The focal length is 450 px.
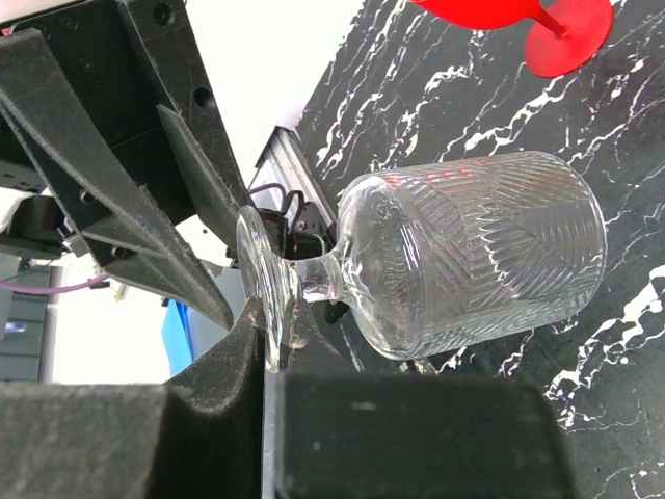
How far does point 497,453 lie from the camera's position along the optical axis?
0.101 feet

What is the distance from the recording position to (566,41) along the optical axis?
40.7cm

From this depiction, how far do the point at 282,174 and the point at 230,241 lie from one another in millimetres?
624

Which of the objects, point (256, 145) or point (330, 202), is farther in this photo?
point (256, 145)

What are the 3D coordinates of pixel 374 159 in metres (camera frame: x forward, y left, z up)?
(0.598, -0.054, 0.118)

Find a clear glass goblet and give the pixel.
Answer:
(475, 251)

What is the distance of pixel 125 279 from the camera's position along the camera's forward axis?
191mm

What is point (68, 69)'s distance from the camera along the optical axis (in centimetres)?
15.6

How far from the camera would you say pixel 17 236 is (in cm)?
46.5

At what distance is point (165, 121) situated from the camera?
0.18 m

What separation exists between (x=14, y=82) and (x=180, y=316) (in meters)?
1.00

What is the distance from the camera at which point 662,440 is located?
1.006 feet

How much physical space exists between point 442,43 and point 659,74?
246 millimetres

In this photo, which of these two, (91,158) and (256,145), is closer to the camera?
(91,158)

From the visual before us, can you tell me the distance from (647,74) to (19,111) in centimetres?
41.0

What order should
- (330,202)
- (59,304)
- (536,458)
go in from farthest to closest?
(59,304) → (330,202) → (536,458)

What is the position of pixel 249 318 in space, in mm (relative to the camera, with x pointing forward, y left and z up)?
(117, 22, -18)

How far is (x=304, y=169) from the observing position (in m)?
0.74
